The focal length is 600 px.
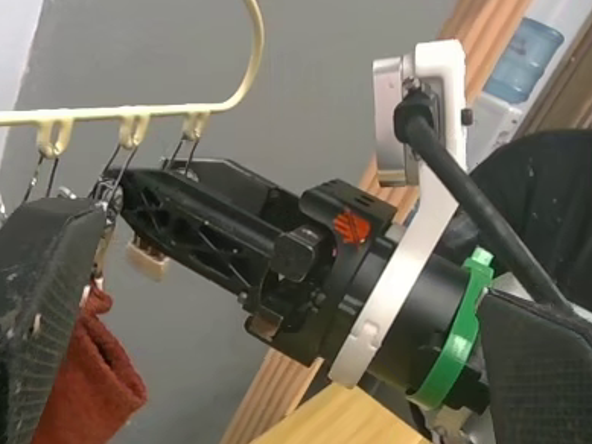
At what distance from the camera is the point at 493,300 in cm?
10.6

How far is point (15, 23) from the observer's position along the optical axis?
0.880m

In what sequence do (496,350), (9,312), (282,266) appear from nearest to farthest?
(9,312) < (496,350) < (282,266)

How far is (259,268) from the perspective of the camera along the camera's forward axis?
167 mm

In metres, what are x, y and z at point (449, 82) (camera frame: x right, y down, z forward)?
(0.040, -0.036, 0.161)

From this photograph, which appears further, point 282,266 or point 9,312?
point 282,266

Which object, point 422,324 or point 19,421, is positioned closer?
point 19,421

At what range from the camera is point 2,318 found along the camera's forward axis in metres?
0.062

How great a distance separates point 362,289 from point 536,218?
0.878 meters

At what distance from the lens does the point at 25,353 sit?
0.209 ft

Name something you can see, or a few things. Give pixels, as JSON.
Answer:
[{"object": "hanging red sock", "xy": [69, 426]}]

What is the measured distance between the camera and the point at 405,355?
0.172 m

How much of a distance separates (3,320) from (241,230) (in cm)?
10.8

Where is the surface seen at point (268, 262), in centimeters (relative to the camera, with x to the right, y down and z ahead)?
(-0.8, 1.1, 16.5)

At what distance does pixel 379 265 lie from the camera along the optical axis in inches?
6.72

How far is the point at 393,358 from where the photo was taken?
0.174m

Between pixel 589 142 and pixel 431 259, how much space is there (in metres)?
0.918

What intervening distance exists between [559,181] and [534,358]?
37.73 inches
